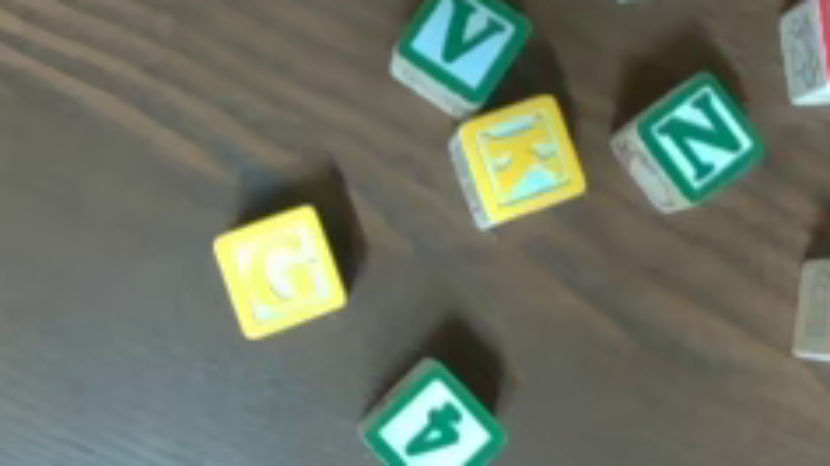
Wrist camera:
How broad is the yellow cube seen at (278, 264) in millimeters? 30 millimetres
